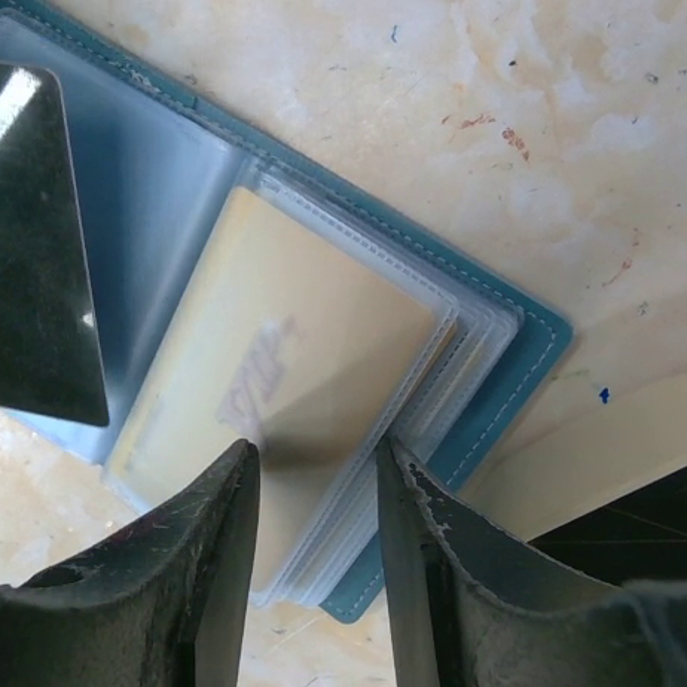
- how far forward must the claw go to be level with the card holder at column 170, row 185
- 4.5 cm
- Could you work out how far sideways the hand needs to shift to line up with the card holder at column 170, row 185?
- Left by 3.4 cm
